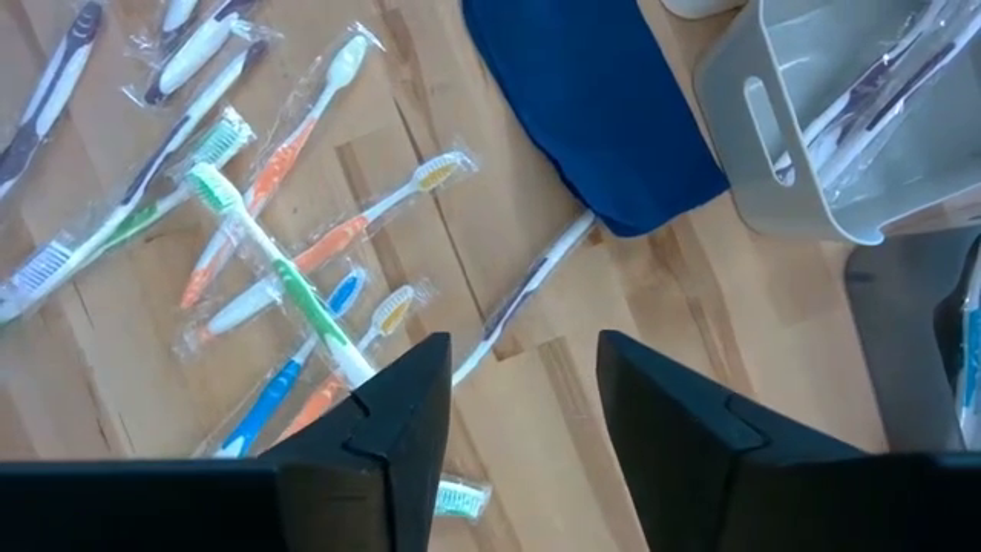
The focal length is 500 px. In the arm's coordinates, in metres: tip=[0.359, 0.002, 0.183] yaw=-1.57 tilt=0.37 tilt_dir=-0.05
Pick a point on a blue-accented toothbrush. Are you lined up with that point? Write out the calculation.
Blue-accented toothbrush: at (342, 299)
Spot straight below the gripper: (500, 305)
Gap right in the picture: about -0.091 m
Gap up in the picture: about 0.004 m
Picture right, in the arm's axes = (cos(yaw), sin(yaw)) = (cos(-1.57), sin(-1.57)) = (0.001, -1.000)
Picture up, in the arm's axes = (-sin(yaw), cos(yaw)) = (1.000, 0.001)
Move = gap right * picture right + gap up * picture up = -0.091 * (0.001, -1.000) + 0.004 * (1.000, 0.001) = (0.004, 0.091) m
Goal = tip + move = (0.359, 0.002) + (0.004, 0.091) = (0.363, 0.093) m
Distance to move = sqrt(0.004^2 + 0.091^2) = 0.091 m
Lined up (within 0.02 m)? 0.091 >= 0.02, so no
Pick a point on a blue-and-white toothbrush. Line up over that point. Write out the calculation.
Blue-and-white toothbrush: at (66, 66)
Spot straight below the gripper: (500, 305)
Gap right in the picture: about -0.247 m
Gap up in the picture: about 0.135 m
Picture right, in the arm's axes = (cos(yaw), sin(yaw)) = (cos(-1.57), sin(-1.57)) = (0.001, -1.000)
Picture up, in the arm's axes = (-sin(yaw), cos(yaw)) = (1.000, 0.001)
Move = gap right * picture right + gap up * picture up = -0.247 * (0.001, -1.000) + 0.135 * (1.000, 0.001) = (0.135, 0.247) m
Goal = tip + move = (0.359, 0.002) + (0.135, 0.247) = (0.494, 0.249) m
Distance to move = sqrt(0.135^2 + 0.247^2) = 0.281 m
Already lined up (within 0.02 m)? 0.281 >= 0.02, so no
